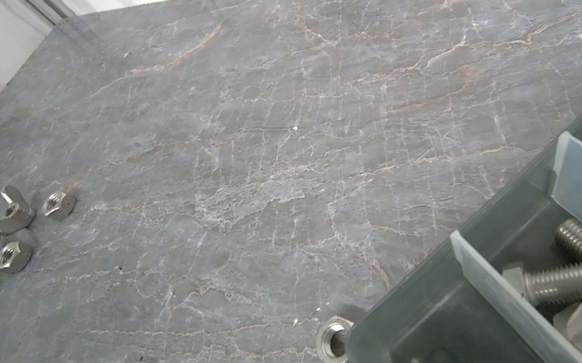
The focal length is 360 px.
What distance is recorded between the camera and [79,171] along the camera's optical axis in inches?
16.33

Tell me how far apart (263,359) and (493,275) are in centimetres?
14.8

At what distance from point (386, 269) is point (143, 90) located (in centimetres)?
34.7

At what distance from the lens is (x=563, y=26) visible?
230 mm

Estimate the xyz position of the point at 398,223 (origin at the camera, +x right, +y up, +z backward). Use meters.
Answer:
(0.069, -0.025, -0.219)

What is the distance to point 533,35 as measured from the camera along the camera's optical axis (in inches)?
9.36

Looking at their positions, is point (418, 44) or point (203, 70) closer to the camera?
point (418, 44)

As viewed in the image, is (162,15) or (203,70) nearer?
(203,70)

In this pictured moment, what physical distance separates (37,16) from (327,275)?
0.678 meters

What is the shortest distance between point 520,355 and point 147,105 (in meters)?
0.401

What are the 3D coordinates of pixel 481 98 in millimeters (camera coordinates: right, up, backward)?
(134, 55, -234)

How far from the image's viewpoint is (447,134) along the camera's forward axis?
233 mm

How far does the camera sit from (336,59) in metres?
0.322

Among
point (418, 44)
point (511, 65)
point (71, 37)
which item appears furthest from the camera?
point (71, 37)

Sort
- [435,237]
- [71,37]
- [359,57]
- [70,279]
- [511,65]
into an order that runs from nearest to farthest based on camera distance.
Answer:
1. [435,237]
2. [511,65]
3. [359,57]
4. [70,279]
5. [71,37]

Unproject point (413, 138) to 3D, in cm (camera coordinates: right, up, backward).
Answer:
(8.8, 2.9, -24.4)

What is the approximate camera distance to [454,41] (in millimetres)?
270

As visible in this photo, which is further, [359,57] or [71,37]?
[71,37]

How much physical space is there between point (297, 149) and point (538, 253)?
183 millimetres

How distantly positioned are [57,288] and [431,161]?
316 millimetres

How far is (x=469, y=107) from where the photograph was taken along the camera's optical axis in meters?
0.235

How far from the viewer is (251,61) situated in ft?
1.242

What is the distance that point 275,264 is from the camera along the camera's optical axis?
24.8cm
